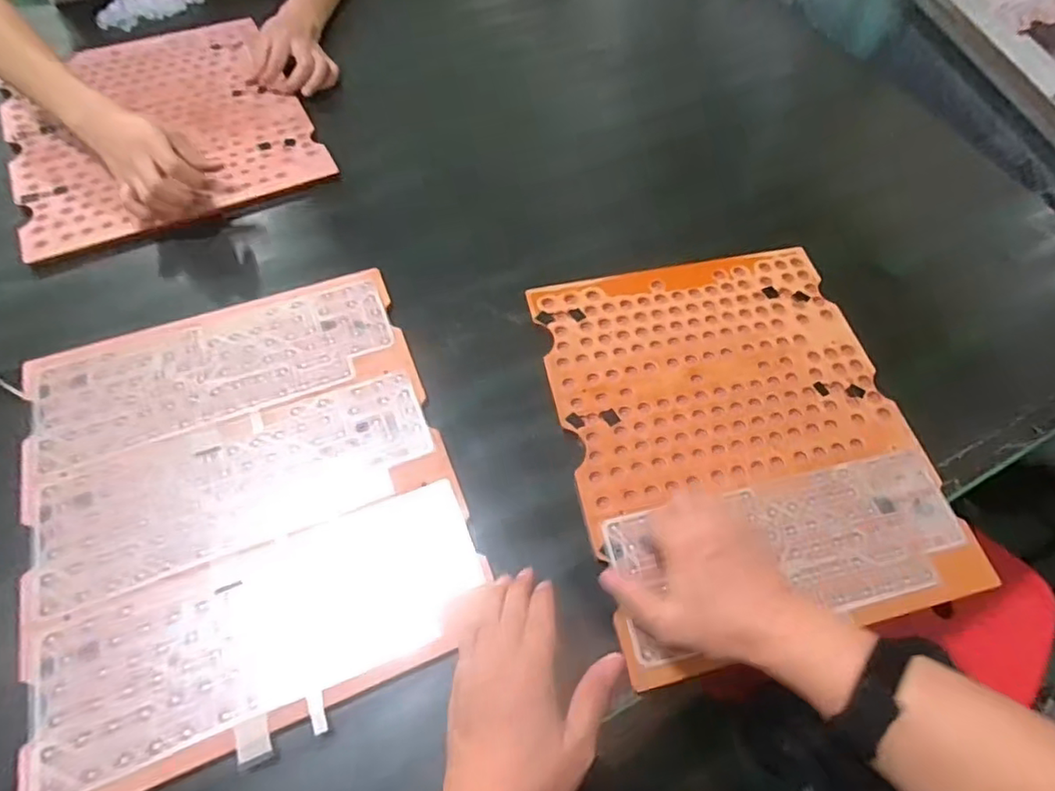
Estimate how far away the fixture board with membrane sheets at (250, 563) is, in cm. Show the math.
Endpoints: (260, 298), (257, 762)
Physical size ≈ 37.9 cm
Apparent size = √((260 − 257)² + (762 − 298)²) = 464 px
Focal length ≈ 600 px
Distance = focal length × physical size ÷ apparent size = 600 × 37.9 ÷ 464 = 49.0 cm
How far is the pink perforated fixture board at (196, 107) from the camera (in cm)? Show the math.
Endpoints: (10, 185), (300, 102)
Physical size ≈ 37.6 cm
Apparent size = √((300 − 10)² + (185 − 102)²) = 302 px
Distance = focal length × physical size ÷ apparent size = 600 × 37.6 ÷ 302 = 74.7 cm
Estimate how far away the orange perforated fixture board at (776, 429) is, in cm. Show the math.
Endpoints: (760, 251), (860, 624)
Physical size ≈ 35.4 cm
Apparent size = √((860 − 760)² + (624 − 251)²) = 386 px
Distance = focal length × physical size ÷ apparent size = 600 × 35.4 ÷ 386 = 55.0 cm
